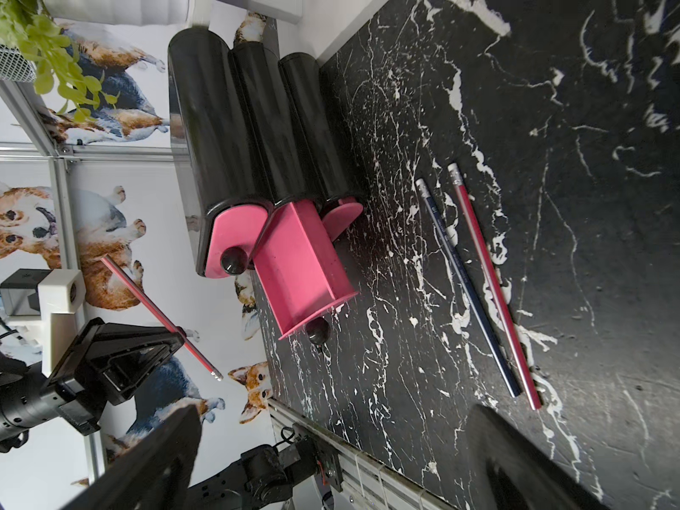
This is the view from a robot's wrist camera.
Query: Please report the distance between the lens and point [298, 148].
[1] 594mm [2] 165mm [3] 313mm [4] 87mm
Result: [3]
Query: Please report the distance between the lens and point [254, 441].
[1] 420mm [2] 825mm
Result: [2]
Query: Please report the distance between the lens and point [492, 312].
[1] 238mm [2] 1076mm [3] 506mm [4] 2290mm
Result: [1]
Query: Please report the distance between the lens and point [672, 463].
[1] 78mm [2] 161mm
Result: [2]
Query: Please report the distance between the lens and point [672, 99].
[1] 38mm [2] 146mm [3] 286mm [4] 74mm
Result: [2]
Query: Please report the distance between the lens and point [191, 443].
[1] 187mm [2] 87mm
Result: [2]
